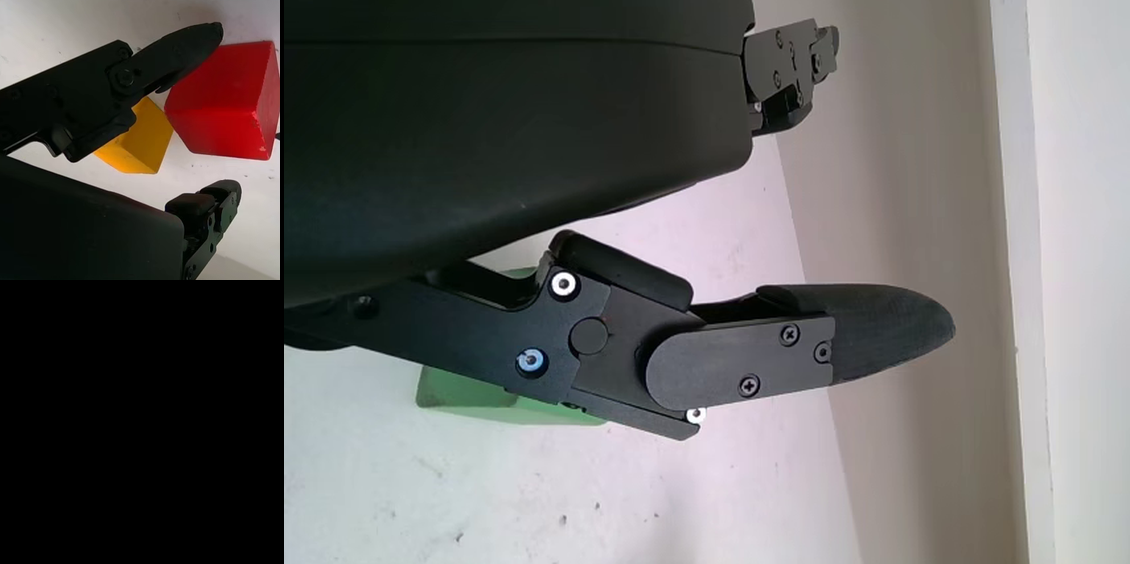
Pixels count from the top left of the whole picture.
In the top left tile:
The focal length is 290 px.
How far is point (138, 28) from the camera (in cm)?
17.2
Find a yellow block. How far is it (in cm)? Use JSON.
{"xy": [140, 140], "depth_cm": 22.2}
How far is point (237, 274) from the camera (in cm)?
94.4
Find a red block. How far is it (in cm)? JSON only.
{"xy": [228, 100], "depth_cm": 13.5}
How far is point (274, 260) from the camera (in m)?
0.648
